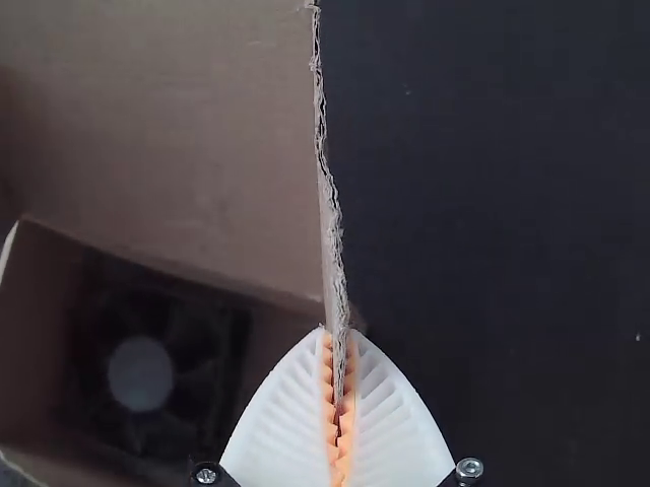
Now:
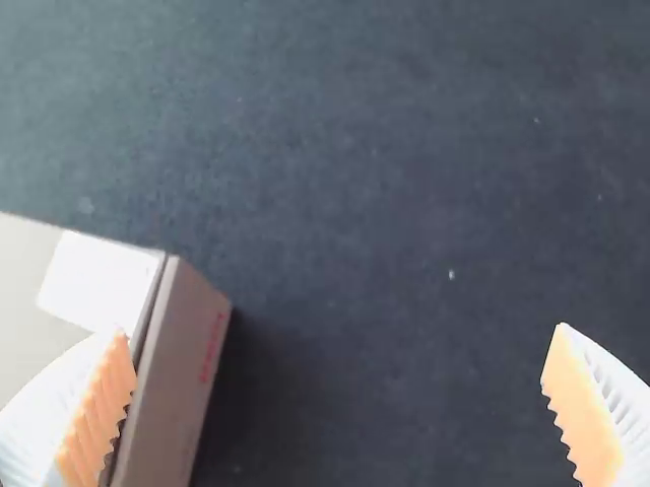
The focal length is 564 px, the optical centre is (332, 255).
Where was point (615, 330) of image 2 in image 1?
out of view
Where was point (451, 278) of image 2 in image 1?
[636, 343]
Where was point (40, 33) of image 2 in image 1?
out of view
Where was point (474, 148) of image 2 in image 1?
out of view
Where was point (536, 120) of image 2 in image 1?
out of view
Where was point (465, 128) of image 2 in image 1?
out of view
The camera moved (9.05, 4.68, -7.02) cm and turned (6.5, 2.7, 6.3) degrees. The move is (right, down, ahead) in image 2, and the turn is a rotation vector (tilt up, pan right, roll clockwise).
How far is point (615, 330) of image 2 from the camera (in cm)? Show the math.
In image 1: out of view, so can't triangulate
Depth ≈ 30.8 cm
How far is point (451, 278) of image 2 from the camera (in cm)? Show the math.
In image 1: (636, 343)
Lens distortion: too large to triangulate
Depth ≈ 33.7 cm
